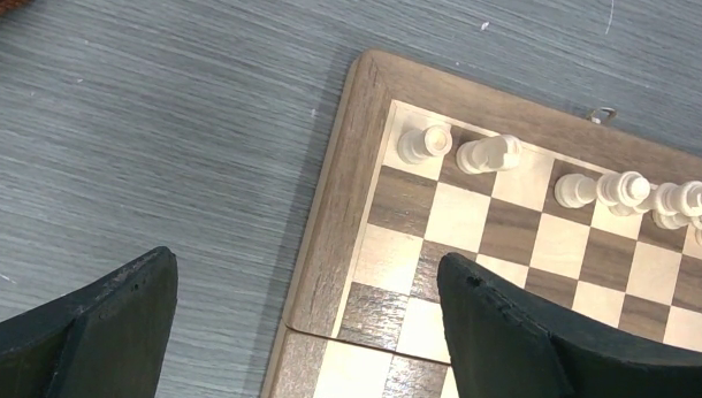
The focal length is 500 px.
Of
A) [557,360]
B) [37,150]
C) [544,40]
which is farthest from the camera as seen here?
[544,40]

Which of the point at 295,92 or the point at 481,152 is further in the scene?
the point at 295,92

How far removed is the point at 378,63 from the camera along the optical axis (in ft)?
0.813

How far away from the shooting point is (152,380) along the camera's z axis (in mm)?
123

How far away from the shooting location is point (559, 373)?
3.05 inches

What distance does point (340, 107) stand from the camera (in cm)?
25.4

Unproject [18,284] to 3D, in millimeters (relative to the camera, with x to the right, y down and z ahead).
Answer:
(-160, 41, 227)

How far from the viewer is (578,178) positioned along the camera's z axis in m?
0.263

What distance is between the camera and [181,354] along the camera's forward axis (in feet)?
0.807

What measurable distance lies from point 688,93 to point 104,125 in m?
0.345

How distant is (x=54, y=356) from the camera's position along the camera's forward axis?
0.076 m

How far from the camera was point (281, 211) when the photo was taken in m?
0.260

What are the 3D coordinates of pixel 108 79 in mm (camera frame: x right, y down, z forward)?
(-120, -59, 238)

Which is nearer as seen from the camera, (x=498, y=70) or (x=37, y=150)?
(x=37, y=150)

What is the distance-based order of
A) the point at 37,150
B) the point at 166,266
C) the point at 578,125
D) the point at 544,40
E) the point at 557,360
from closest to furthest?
the point at 557,360 → the point at 166,266 → the point at 37,150 → the point at 578,125 → the point at 544,40

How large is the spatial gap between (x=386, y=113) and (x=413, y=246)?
2.66 inches

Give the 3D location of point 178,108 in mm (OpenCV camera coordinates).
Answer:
(-87, -46, 247)

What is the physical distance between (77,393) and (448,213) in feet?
0.655

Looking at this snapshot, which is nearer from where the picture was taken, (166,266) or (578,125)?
(166,266)

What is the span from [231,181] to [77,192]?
0.075 metres

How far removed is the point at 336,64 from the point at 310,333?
140 mm

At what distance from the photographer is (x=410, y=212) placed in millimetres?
251

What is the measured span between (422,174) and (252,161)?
8.7 cm
